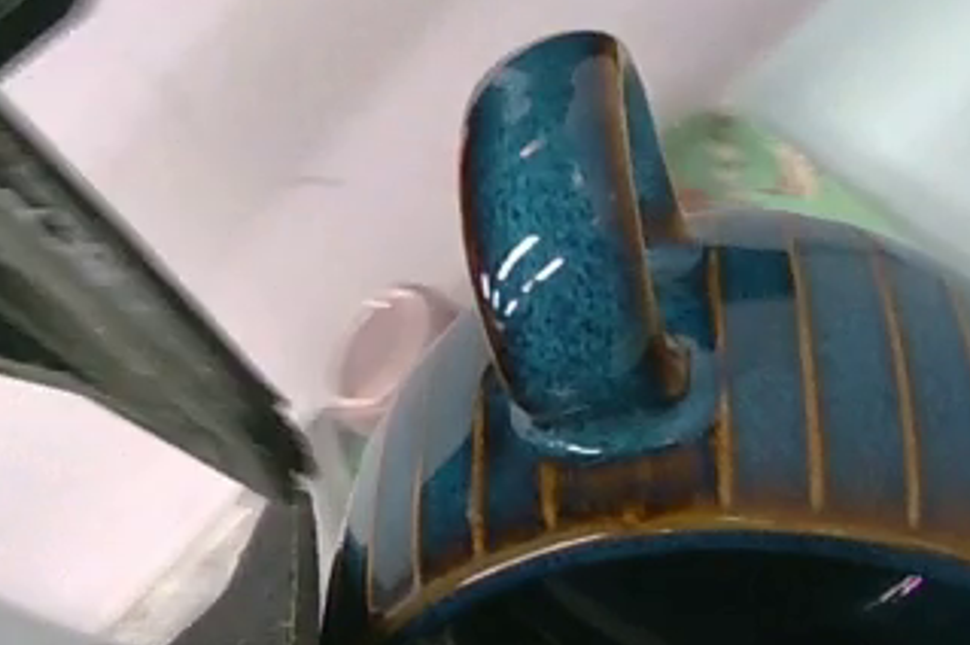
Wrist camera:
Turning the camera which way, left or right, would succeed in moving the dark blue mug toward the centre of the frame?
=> Right
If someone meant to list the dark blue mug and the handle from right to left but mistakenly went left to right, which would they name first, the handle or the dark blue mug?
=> The handle
